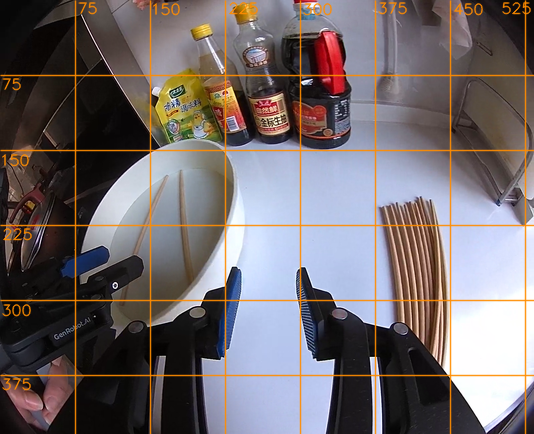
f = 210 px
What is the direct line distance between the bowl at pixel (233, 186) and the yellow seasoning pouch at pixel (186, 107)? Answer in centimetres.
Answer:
28.0 cm
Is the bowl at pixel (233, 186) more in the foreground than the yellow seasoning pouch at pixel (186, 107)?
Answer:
yes
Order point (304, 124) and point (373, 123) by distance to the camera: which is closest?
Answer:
point (304, 124)
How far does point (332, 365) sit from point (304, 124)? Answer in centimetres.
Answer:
32.9 cm
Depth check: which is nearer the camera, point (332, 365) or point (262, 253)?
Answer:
point (332, 365)
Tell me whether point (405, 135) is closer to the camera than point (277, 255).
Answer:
no
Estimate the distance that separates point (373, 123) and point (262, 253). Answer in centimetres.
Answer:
33.8 cm
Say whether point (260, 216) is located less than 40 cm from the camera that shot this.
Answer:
yes
